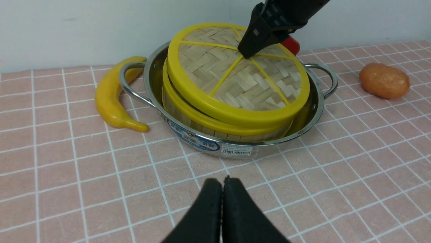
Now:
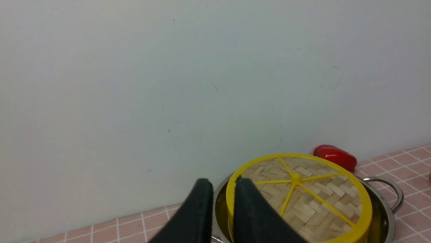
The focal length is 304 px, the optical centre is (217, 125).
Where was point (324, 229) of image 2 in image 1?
[260, 103]
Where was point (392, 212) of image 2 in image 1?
[324, 97]
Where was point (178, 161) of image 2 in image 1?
[110, 13]
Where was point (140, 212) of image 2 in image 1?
[61, 68]
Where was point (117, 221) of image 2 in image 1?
[31, 73]
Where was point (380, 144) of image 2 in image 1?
[325, 37]
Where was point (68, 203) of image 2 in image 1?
out of view
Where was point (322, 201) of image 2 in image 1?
[266, 76]
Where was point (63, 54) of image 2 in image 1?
out of view
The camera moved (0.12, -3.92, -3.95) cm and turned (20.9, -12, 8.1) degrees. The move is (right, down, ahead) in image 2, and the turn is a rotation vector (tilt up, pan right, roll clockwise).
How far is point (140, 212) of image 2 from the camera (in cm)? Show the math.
In image 1: (61, 68)
Lens distortion: small
Without the rotation = (61, 68) rotated by (-20.9, 12, -8.1) degrees = (135, 197)
Parallax in y = 197 − 212 = -15 px
Pixels from centre = 197 − 125 = 72 px
Depth = (focal length × move down − pixels from centre × move ahead) ÷ parallax = (304 × (-3.92) − 72 × (-3.95)) ÷ (-15) = (-1191.68 − (-284.4)) ÷ (-15) = -907.28 ÷ (-15) = 60.5 cm
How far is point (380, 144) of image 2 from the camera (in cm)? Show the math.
In image 1: (325, 37)
Lens distortion: small
Without the rotation = (325, 37) rotated by (-20.9, 12, -8.1) degrees = (390, 128)
Parallax in y = 128 − 144 = -16 px
Pixels from centre = 128 − 125 = 3 px
Depth = (focal length × move down − pixels from centre × move ahead) ÷ parallax = (304 × (-3.92) − 3 × (-3.95)) ÷ (-16) = (-1191.68 − (-11.85)) ÷ (-16) = -1179.83 ÷ (-16) = 73.7 cm
